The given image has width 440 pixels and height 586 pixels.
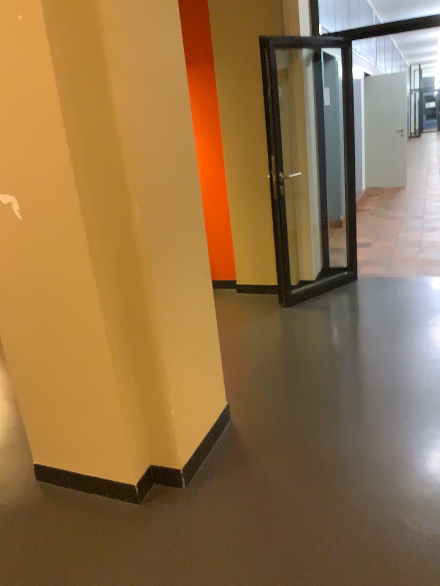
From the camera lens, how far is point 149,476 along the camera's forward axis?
212 cm

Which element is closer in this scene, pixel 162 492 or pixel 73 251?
pixel 73 251

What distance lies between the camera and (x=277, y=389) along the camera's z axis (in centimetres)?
277

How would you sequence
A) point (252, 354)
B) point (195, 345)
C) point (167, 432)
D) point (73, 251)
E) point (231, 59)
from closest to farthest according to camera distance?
point (73, 251) < point (167, 432) < point (195, 345) < point (252, 354) < point (231, 59)

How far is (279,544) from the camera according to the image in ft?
5.70

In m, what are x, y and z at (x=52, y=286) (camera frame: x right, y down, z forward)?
(-0.62, 0.00, 1.83)

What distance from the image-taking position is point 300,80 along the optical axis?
12.7ft

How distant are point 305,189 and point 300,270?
0.69m

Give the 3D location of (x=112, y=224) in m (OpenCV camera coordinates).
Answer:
(-0.39, -0.23, 1.78)

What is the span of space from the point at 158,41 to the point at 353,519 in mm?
1914

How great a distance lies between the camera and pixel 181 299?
2072mm

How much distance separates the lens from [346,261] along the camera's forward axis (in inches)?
174

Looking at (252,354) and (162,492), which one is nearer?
(162,492)

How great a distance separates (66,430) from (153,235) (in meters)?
0.92

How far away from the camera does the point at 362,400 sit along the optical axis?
2559 mm

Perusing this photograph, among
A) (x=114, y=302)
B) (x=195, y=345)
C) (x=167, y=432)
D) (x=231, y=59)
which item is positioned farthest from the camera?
(x=231, y=59)

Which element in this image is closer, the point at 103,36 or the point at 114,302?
the point at 103,36

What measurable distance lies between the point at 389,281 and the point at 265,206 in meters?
1.31

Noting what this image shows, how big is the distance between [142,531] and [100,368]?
0.64 meters

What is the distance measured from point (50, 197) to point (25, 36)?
1.64ft

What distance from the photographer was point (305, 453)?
221 cm

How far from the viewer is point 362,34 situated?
12.7 ft

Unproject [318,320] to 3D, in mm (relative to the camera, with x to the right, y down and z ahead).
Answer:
(743, 253, 3664)
